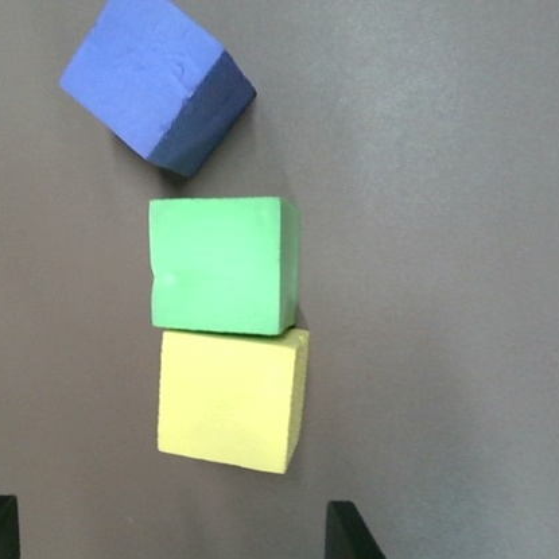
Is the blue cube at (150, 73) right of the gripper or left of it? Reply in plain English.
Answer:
The side of the gripper that the blue cube at (150, 73) is on is the left.
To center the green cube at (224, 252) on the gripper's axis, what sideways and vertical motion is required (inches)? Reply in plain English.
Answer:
Aligning the claw with the green cube at (224, 252) in the gripper frame takes 0.7 inches to the right and 3.5 inches up.
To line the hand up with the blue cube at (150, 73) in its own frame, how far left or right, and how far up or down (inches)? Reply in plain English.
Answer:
In the gripper's own frame, pointing the fingers straight at the blue cube at (150, 73) calls for a shift of 0.6 inches to the left and 6.7 inches up.
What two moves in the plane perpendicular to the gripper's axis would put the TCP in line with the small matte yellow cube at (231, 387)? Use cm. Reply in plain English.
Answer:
To line the gripper up with the small matte yellow cube at (231, 387) in its own frame, it should move 2.2 centimetres to the right and 2.9 centimetres up.
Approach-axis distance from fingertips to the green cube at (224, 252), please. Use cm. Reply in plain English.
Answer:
The along-axis distance from the fingertips to the green cube at (224, 252) works out to 7.5 centimetres.
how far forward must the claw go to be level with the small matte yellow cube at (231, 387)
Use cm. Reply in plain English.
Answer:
Along the gripper's pointing direction, the small matte yellow cube at (231, 387) lies ahead of the fingertips by 7.8 centimetres.
